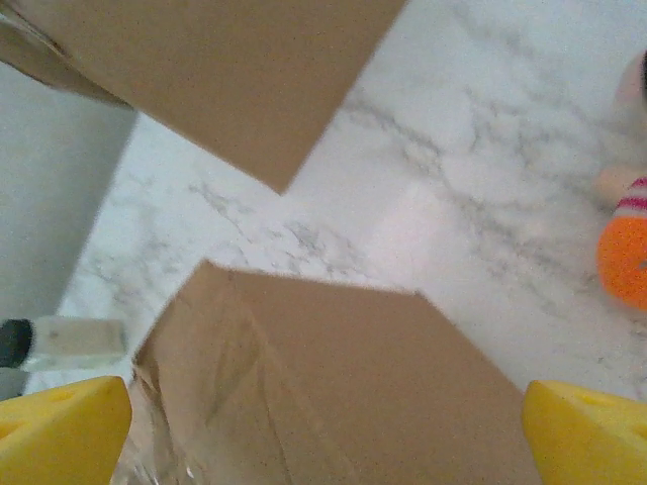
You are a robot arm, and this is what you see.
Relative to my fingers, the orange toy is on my right.
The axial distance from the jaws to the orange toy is 4 in.
